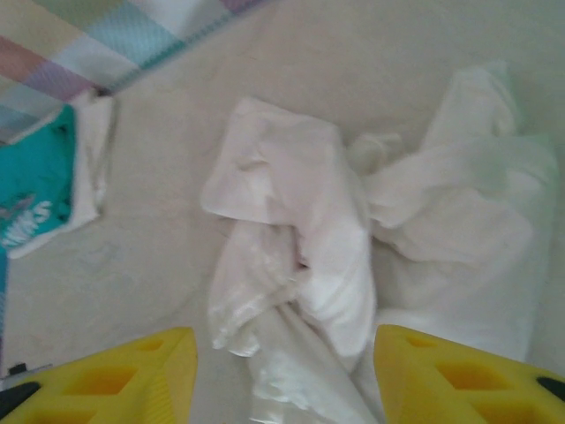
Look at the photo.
In this picture, how far from the camera is point <519, 73>? Answer in metres.

I'd estimate 0.254 metres.

Judging by depth only, is point <412, 276> nearer to the viewer than point <33, 13>?

Yes.

camera to point <314, 333> distance pls
Answer in metres.

0.283 metres from the camera.

What depth does the camera see point <464, 251> at? Answer in metres.

Roughly 0.210 metres from the viewpoint.

How far does point <187, 247> lie from the point of view of this shot? Answer in metres.

Close to 0.402 metres.

Where along the depth axis is point <432, 106>, counting from the camera? Answer in metres.

I'd estimate 0.283 metres.

Point <412, 276> is how far from point <187, 247>? Answer in metres.

Close to 0.256 metres.

If you stretched a string from point <464, 251> straight to point <432, 106>, how long would it be? Answer in metres.

They're about 0.133 metres apart.

